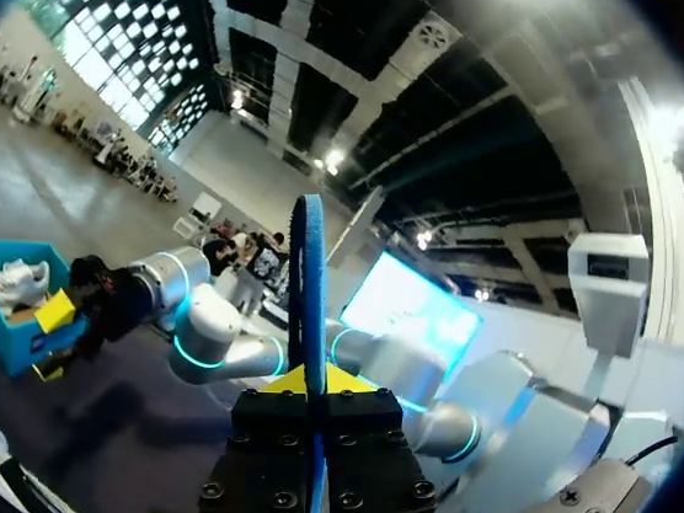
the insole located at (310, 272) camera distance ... 0.3 ft.
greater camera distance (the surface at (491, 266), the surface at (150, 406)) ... The surface at (491, 266).
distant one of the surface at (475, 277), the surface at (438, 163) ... The surface at (475, 277).
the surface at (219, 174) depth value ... 22.9 ft.
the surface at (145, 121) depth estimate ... 17.3 ft.
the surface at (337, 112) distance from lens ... 17.1 ft.
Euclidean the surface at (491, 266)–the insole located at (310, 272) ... 23.2 ft.
